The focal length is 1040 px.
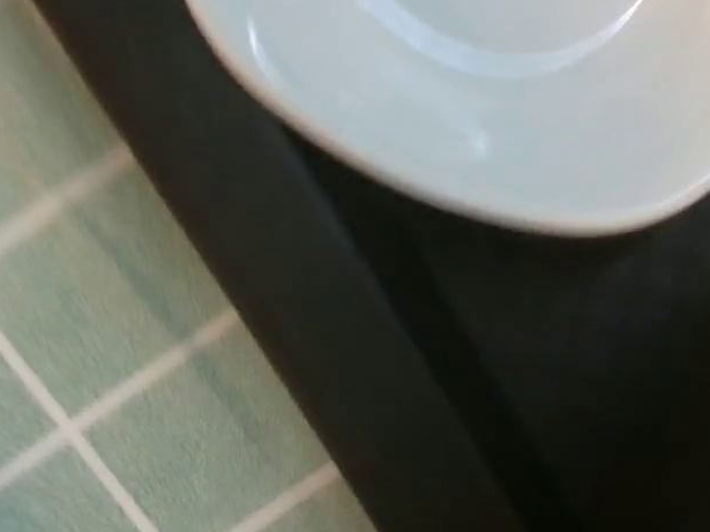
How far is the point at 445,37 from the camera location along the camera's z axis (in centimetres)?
21.1

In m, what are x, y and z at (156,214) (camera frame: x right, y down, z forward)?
(-0.040, -0.011, 0.222)

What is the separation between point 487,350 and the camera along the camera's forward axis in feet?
0.74

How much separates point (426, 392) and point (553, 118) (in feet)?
0.20

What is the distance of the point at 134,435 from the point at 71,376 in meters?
0.02

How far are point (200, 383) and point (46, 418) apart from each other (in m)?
0.03

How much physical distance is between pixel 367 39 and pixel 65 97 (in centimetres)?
6.3

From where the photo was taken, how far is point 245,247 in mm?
197

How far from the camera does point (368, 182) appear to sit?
0.721 feet

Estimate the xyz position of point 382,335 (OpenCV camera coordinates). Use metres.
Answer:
(0.005, 0.013, 0.196)

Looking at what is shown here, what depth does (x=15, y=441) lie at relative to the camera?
0.23 m

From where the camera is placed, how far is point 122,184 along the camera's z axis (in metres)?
0.22

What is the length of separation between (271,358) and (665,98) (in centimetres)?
9.4

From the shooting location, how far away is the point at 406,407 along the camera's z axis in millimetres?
196

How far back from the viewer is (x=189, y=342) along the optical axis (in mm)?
225

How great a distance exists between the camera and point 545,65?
21.2cm

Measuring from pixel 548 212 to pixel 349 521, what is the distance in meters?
0.08

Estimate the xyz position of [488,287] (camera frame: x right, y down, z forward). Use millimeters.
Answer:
(29, 5, 225)
